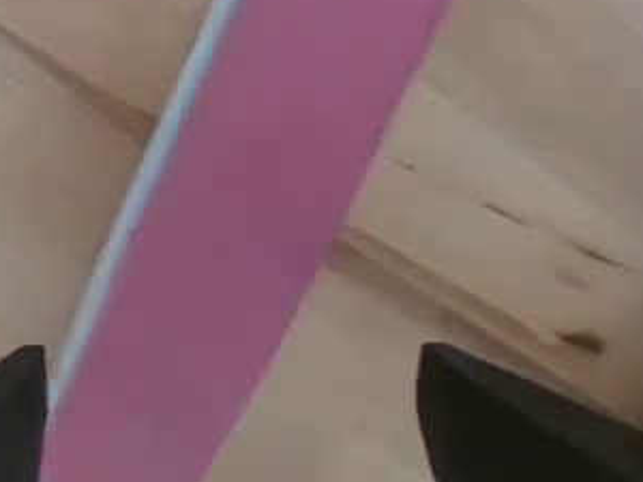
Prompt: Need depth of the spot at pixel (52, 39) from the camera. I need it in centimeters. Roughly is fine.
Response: Looks like 16 centimeters.

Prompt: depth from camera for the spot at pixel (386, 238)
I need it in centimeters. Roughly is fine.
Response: It's roughly 20 centimeters from the lens.

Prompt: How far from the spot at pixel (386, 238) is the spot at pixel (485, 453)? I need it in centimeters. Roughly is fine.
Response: Looks like 11 centimeters.

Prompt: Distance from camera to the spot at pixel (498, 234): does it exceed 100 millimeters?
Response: Yep.

